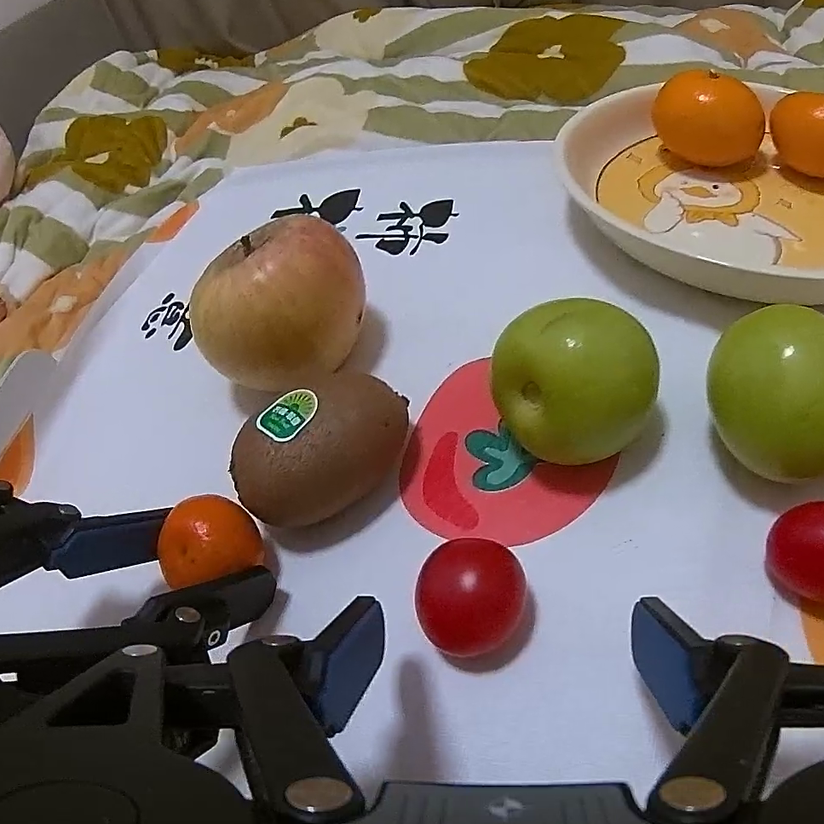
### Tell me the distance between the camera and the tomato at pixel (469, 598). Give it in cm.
Roughly 16.7cm.

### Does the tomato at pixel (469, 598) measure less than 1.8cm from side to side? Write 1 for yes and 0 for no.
0

